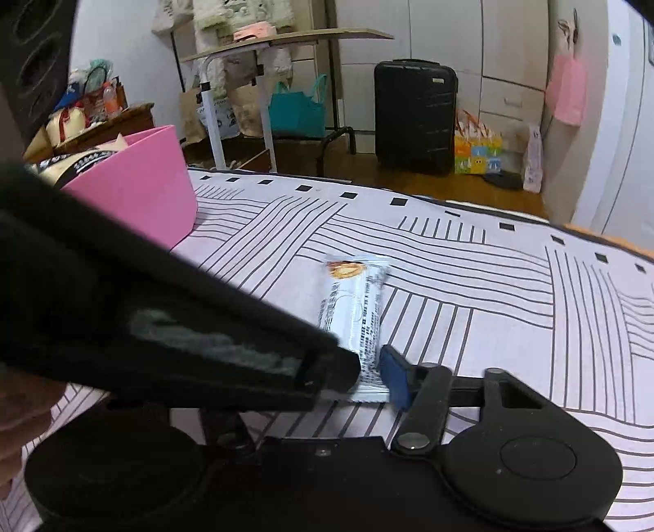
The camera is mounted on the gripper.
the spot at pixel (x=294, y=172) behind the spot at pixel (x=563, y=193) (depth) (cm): 43.5
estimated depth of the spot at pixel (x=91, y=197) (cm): 17.9
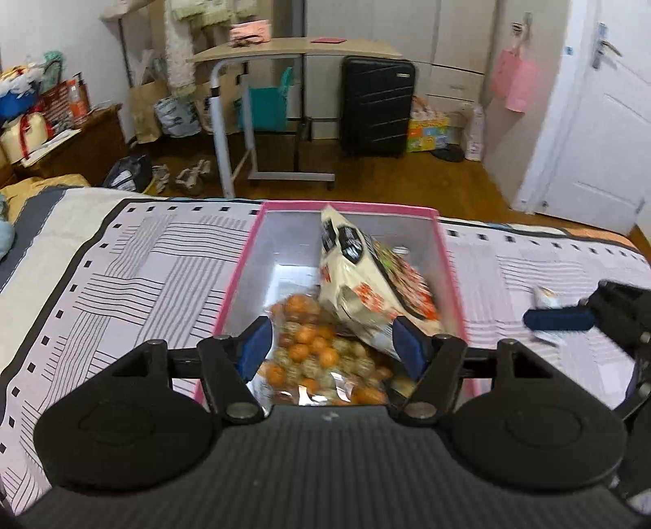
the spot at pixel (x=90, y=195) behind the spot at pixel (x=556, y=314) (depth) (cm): 38.8
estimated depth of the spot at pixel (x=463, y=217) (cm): 124.7
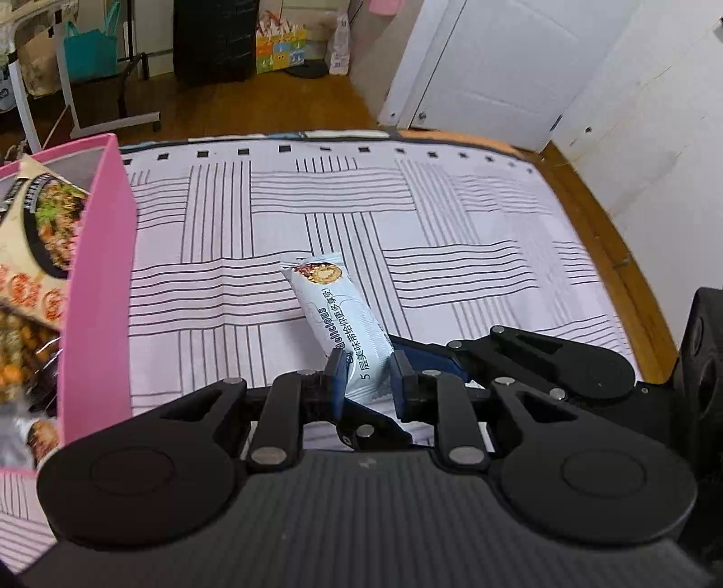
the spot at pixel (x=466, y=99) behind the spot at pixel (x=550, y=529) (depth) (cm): 123.1
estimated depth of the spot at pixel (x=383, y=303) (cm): 32.7
